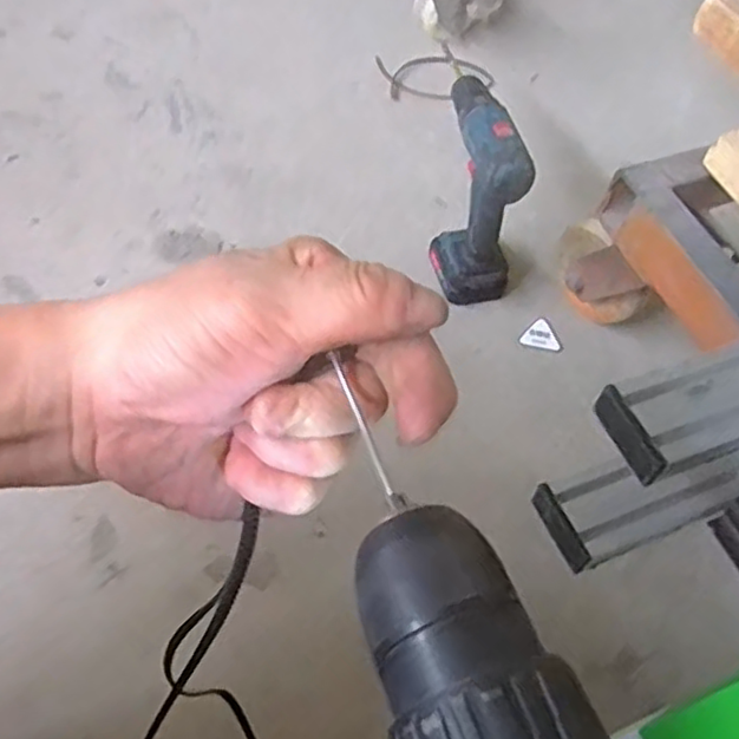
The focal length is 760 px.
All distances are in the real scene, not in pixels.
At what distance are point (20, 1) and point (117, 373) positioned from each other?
1.189m

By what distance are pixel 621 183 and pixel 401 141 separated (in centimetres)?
40.3

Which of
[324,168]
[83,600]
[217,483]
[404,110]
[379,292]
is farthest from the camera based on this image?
[404,110]

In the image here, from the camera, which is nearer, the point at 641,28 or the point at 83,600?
the point at 83,600

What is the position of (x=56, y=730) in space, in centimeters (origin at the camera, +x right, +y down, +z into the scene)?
(-25.4, 29.3, 61.8)

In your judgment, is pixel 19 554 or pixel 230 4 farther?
pixel 230 4

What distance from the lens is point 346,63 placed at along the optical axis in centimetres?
114.3

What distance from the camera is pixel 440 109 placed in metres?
1.090

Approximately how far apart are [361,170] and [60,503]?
1.795 feet

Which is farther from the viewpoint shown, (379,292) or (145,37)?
(145,37)

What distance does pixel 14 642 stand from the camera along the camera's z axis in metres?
0.646

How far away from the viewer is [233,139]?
1.010 meters

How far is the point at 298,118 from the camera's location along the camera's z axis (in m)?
1.052

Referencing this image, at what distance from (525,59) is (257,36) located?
1.346 ft

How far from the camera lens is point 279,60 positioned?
1134 mm

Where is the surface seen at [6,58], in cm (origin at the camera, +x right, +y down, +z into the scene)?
(-51.4, -44.0, 108.3)

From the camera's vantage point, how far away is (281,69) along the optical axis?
1.120 metres

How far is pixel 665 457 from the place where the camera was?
369 millimetres

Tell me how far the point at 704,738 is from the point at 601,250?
0.522 m

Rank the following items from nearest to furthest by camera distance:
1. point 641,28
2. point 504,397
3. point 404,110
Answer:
point 504,397, point 404,110, point 641,28

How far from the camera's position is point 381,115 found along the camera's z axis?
1069mm

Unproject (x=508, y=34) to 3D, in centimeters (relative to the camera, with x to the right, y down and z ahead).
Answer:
(21.4, -51.7, 117.0)

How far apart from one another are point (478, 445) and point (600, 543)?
0.357 meters
